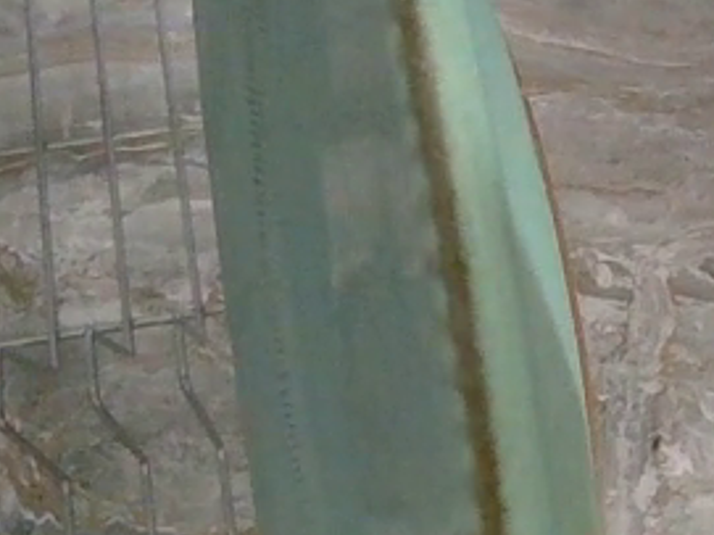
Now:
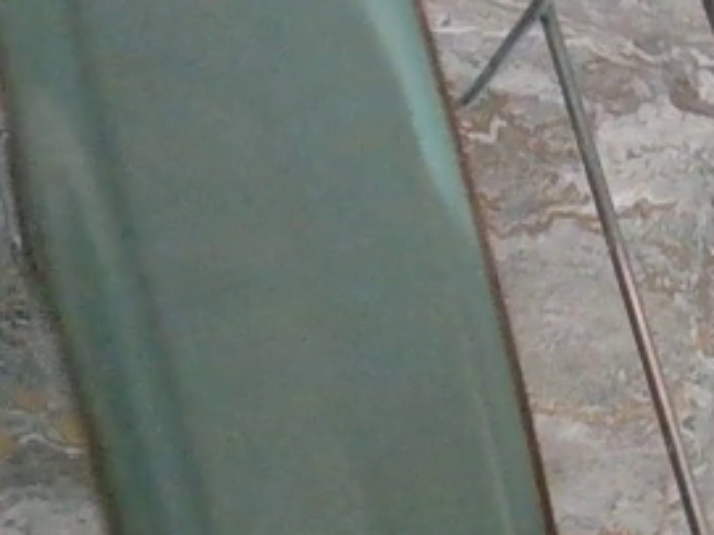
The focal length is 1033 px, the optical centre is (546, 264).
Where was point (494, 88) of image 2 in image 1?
hidden
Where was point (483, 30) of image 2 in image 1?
hidden
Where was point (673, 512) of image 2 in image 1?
out of view
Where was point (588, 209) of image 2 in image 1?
hidden
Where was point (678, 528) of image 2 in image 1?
out of view
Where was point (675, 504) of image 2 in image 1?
out of view
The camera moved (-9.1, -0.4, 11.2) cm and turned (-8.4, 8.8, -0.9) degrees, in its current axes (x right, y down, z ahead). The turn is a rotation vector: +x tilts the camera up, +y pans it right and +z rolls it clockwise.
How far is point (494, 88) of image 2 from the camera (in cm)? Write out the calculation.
Same point in image 1: hidden, so can't triangulate
Depth ≈ 29.5 cm
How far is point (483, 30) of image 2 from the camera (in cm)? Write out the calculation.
Same point in image 1: hidden, so can't triangulate
Depth ≈ 29.9 cm
